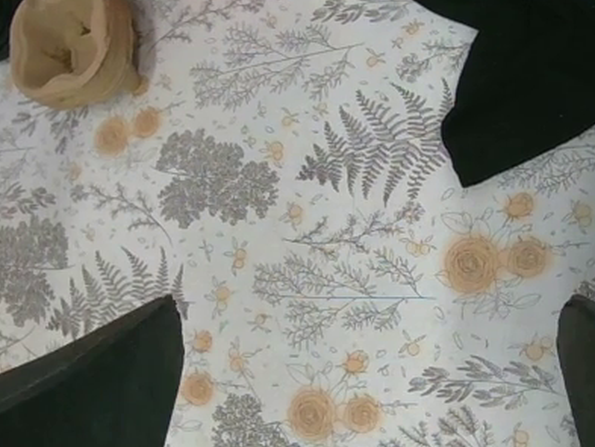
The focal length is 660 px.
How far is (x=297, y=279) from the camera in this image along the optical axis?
541 millimetres

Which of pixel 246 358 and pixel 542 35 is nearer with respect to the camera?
pixel 542 35

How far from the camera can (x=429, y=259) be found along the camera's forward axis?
0.49 metres

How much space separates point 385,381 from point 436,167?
6.67 inches

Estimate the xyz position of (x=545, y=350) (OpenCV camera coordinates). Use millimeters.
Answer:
(177, 90, 448)

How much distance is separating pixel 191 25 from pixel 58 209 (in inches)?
8.67

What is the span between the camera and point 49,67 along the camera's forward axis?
2.053 feet

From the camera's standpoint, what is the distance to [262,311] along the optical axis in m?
0.55

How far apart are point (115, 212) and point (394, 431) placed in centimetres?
32.7

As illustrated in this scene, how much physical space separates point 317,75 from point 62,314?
1.071ft

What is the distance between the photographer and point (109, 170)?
64.4cm

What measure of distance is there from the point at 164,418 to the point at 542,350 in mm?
373

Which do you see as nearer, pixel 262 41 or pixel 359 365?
pixel 359 365

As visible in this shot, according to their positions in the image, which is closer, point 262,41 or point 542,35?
point 542,35

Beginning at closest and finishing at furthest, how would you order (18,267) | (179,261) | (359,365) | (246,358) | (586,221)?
(586,221) < (359,365) < (246,358) < (179,261) < (18,267)

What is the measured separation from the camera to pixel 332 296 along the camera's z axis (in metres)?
0.53

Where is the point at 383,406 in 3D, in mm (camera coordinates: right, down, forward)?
(67, 139, 493)

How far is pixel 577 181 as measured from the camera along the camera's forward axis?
0.46 metres

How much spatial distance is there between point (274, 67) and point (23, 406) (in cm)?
52.0

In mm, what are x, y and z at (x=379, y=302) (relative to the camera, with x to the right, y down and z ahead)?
(65, 61, 508)

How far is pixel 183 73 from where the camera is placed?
62.5 centimetres

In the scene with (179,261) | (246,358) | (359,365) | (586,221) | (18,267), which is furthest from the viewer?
(18,267)

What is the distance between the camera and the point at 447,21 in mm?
520
